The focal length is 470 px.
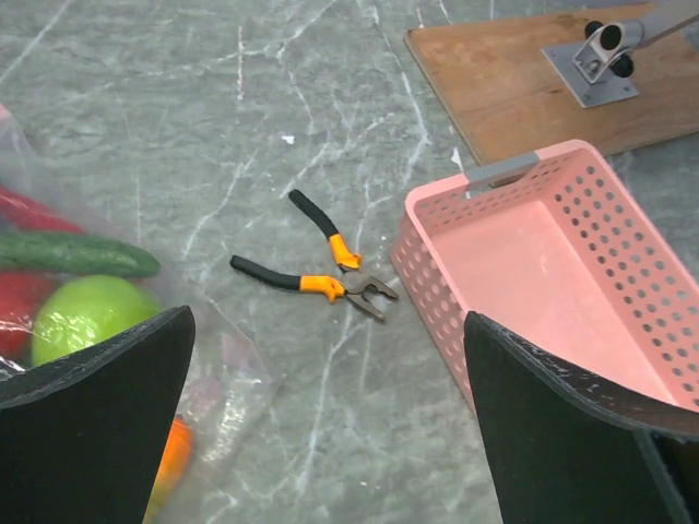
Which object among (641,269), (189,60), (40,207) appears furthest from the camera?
(189,60)

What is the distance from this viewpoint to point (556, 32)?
2.040 feet

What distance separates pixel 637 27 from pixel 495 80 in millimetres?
169

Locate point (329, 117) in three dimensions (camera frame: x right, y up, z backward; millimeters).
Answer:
(-21, 150, -488)

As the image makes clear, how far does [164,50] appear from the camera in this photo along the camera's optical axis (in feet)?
1.57

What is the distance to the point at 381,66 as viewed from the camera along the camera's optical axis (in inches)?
21.18

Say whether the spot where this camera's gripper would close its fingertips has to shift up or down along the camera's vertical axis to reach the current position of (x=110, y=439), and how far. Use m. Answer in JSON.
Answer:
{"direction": "down", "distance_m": 0.019}

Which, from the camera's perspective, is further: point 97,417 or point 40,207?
point 40,207

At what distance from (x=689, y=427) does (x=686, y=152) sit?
2.228 feet

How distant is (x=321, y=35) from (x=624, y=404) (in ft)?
1.79

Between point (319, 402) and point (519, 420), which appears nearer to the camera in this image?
point (519, 420)

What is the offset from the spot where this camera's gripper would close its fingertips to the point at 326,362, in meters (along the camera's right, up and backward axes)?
(-0.012, -0.063, -0.230)

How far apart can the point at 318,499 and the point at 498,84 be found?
477 mm

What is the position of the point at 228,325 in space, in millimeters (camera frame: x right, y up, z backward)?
(-95, -50, -370)

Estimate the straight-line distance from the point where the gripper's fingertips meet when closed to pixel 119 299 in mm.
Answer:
198

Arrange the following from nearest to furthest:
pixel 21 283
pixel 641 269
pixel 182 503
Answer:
pixel 21 283, pixel 182 503, pixel 641 269

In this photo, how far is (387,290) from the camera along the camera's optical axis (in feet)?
1.33

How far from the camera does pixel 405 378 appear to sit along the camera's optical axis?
38.8 centimetres

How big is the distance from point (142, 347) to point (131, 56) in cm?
45.1

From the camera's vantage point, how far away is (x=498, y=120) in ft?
1.72

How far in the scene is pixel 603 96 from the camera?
0.58m

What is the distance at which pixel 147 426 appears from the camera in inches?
4.56

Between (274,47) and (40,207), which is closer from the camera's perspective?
(40,207)

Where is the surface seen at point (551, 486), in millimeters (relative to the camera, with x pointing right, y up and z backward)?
(37, -41, -85)

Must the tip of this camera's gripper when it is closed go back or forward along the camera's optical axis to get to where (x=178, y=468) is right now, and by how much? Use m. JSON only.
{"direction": "forward", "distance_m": 0.152}

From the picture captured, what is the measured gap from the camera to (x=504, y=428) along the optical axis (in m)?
0.11

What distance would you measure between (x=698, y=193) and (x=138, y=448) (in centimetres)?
67.1
